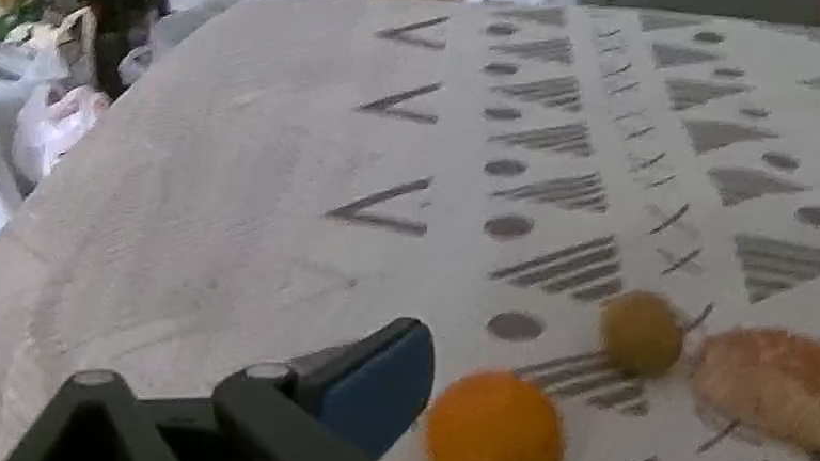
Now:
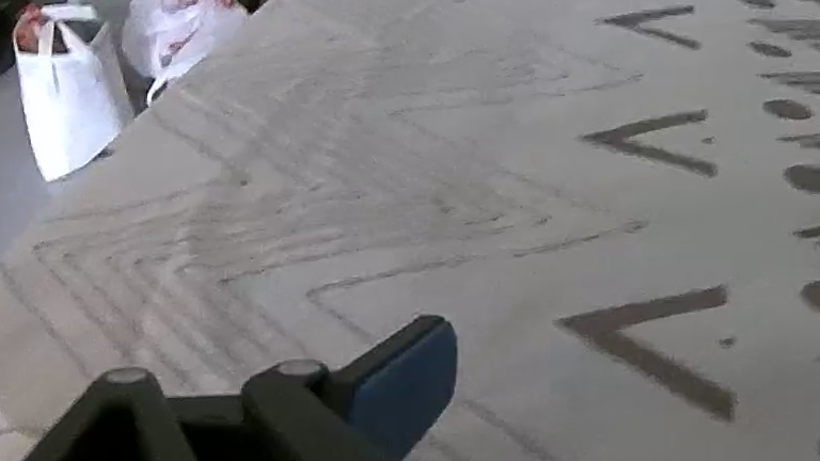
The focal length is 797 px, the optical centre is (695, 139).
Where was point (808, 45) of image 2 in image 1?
[541, 104]
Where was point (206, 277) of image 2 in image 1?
[45, 354]
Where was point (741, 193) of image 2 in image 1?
[444, 246]
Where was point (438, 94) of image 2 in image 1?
[215, 191]
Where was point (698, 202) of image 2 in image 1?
[408, 257]
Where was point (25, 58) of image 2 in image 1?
out of view
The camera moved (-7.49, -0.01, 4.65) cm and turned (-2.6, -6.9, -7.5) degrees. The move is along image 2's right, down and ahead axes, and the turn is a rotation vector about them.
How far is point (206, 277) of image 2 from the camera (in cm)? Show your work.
Same point in image 1: (45, 354)
Lens distortion: too large to triangulate
Depth by eye ~ 17.2 cm
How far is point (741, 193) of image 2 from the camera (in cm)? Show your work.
Same point in image 1: (444, 246)
Lens distortion: too large to triangulate
Depth by eye ~ 24.4 cm
